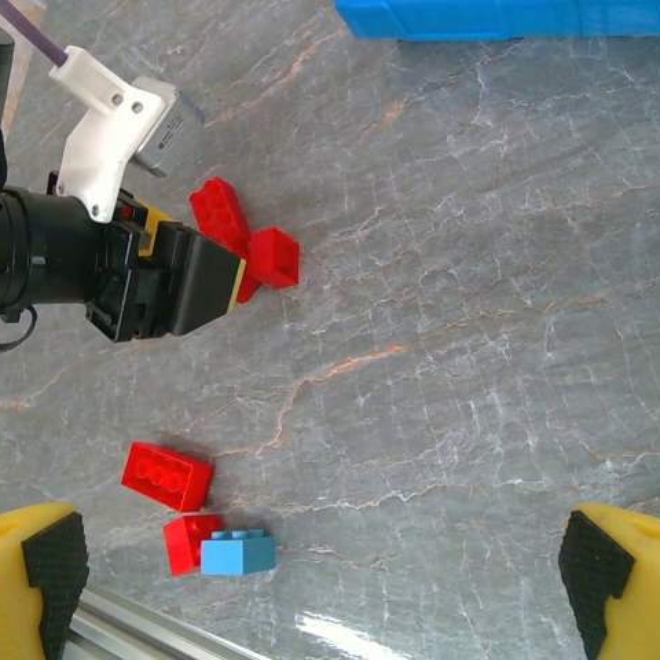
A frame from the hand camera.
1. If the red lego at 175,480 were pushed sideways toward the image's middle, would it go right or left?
Right
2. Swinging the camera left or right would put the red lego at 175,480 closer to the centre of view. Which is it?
Left
